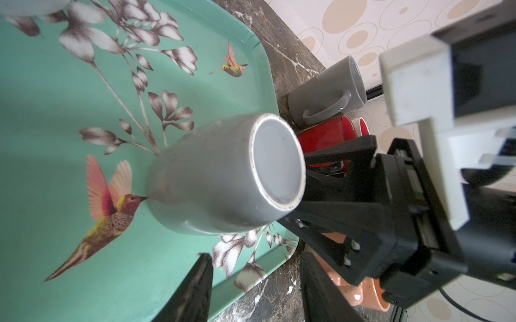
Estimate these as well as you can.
Operator: Quick one: the tray or the mug seen at 332,94, which is farther out from the camera? Use a full sentence.
Robot: Seen from the camera, of the mug seen at 332,94 and the tray the further one is the mug.
Operator: What does the mug seen at 332,94 measure lengthwise? Round it. Use a full sentence.
Robot: The overall length of the mug seen at 332,94 works out to 14 cm.
